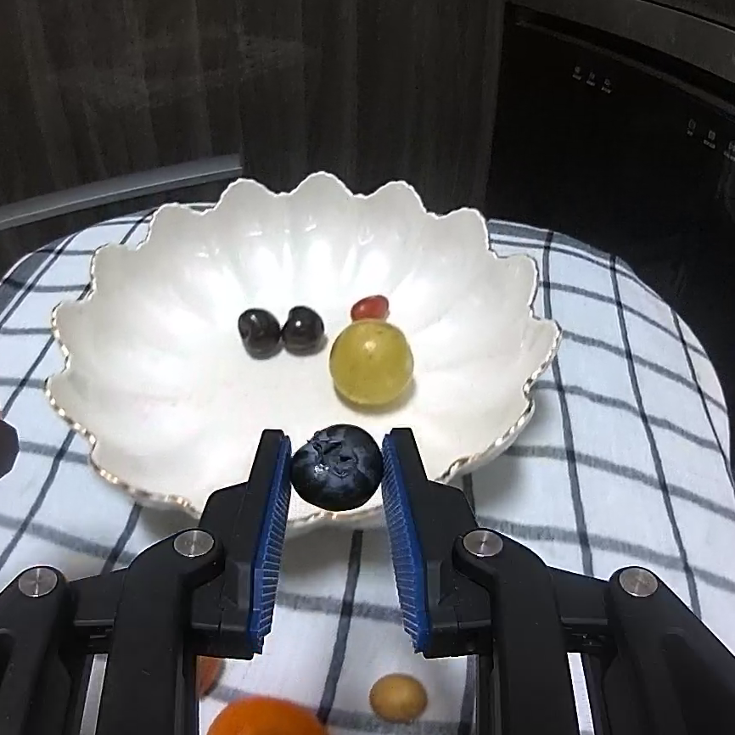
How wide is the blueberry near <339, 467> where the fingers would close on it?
Just about 0.8 in.
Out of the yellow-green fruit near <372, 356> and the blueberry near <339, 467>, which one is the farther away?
That's the yellow-green fruit.
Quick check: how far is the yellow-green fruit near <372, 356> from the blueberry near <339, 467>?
About 6.8 in.
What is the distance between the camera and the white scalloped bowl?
Its depth is about 12.4 in.
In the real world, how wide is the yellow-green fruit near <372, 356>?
Around 1.8 in, I'd say.
